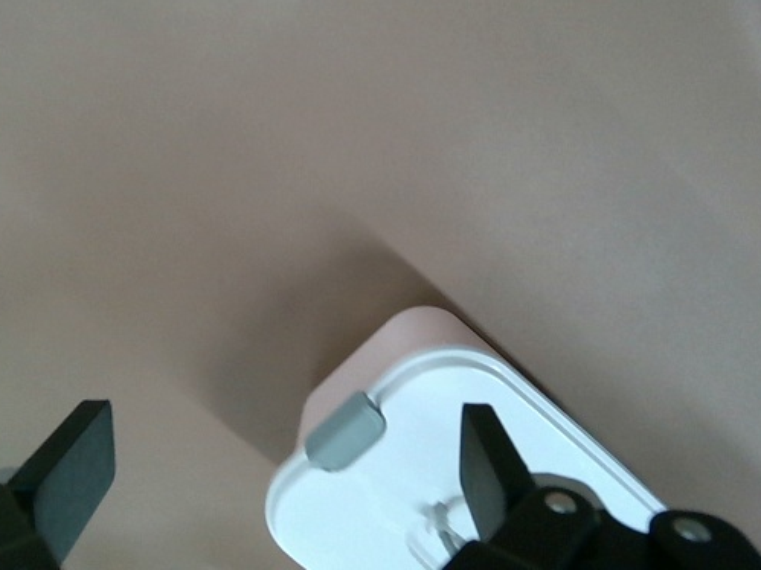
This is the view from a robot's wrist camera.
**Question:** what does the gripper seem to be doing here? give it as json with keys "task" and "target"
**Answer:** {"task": "reaching for or handling a container", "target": "pink container with a white lid"}

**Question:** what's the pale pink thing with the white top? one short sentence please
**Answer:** it looks like a plastic container with a lid.

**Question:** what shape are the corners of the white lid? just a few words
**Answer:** smooth and rounded

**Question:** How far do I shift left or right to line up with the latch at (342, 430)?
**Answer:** Probably 2.4 cm to the right.

